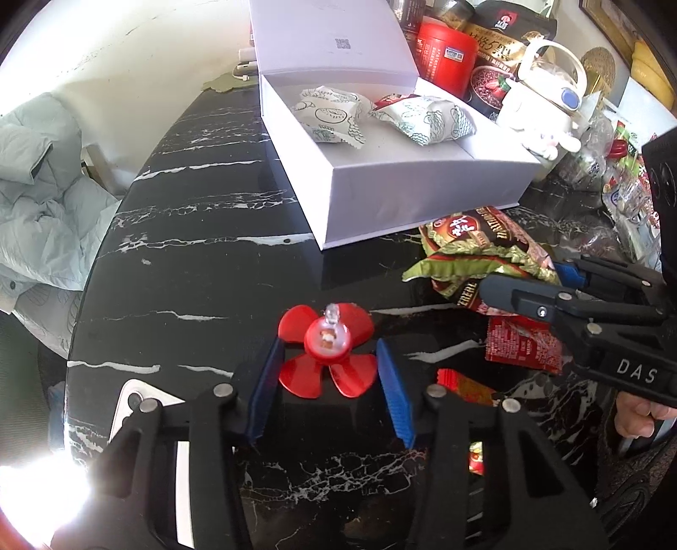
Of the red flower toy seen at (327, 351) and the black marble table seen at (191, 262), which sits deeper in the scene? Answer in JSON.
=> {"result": "black marble table"}
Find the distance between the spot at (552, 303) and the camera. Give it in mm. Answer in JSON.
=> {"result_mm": 84}
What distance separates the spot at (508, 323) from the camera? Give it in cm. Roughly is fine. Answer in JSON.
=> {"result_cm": 14}
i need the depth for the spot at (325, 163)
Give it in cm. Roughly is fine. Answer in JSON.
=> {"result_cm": 12}
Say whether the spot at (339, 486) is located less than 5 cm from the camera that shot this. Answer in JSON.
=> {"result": false}
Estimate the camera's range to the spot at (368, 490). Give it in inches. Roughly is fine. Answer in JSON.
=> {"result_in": 4}
